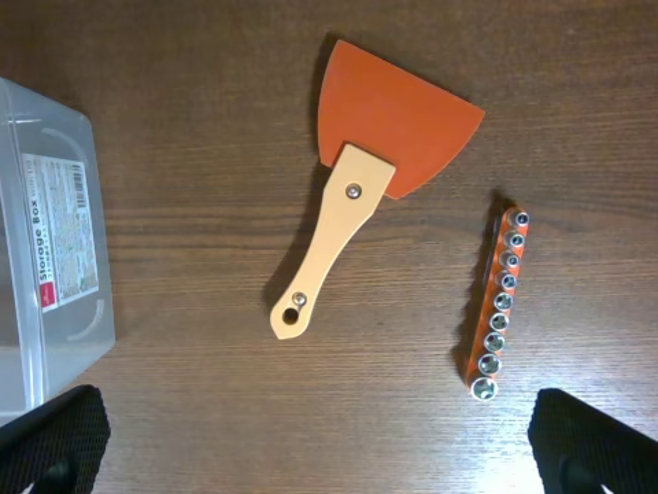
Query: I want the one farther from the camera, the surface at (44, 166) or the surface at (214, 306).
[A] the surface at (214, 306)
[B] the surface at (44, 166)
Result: [A]
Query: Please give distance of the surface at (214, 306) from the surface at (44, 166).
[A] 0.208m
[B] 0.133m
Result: [B]
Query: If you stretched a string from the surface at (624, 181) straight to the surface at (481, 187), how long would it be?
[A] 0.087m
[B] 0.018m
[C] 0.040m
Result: [A]
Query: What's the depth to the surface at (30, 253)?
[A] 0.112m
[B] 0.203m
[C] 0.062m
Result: [B]
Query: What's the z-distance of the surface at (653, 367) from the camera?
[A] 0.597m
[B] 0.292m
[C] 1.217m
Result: [B]
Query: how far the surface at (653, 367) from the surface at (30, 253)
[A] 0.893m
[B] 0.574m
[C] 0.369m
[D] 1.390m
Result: [C]
